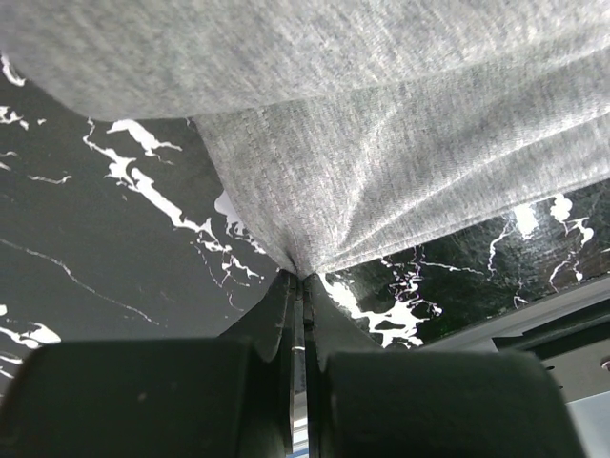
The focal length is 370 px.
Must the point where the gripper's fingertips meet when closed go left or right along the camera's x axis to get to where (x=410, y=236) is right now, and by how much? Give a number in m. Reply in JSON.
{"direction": "right", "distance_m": 0.040}

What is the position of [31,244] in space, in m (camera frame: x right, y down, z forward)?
(-0.110, 0.005, 0.147)

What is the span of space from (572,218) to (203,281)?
16.6 cm

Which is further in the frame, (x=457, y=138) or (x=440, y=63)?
(x=457, y=138)

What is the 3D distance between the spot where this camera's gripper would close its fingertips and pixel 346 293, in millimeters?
42

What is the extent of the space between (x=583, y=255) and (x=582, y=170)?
7.3 cm

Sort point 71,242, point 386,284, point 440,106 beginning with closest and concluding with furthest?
point 440,106 → point 71,242 → point 386,284

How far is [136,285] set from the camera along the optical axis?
0.168m

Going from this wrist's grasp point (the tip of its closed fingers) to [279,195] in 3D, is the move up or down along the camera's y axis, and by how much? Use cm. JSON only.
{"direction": "up", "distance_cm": 3.1}

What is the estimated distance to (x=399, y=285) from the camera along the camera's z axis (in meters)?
0.184

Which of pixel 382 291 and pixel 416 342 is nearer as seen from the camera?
pixel 382 291

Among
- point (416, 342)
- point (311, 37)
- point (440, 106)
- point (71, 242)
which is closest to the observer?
point (311, 37)

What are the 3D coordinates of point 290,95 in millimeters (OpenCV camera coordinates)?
(-4, -36, 97)

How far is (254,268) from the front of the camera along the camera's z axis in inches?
6.56

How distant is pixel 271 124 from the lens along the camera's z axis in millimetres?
104

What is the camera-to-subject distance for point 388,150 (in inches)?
4.57

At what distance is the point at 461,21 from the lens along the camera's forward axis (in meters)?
0.088

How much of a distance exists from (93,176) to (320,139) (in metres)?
0.081

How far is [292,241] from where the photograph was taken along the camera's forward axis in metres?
0.124

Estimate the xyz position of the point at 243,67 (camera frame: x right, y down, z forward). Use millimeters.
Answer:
(-15, -39, 88)

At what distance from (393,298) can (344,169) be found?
99mm

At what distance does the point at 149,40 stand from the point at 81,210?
0.262ft

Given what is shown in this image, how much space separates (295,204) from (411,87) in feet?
0.157

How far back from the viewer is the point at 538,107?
0.110m

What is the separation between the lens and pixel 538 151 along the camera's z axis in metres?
0.122

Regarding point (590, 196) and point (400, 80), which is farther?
point (590, 196)

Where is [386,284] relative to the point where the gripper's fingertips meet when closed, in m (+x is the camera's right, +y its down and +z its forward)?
(0.041, 0.006, 0.033)
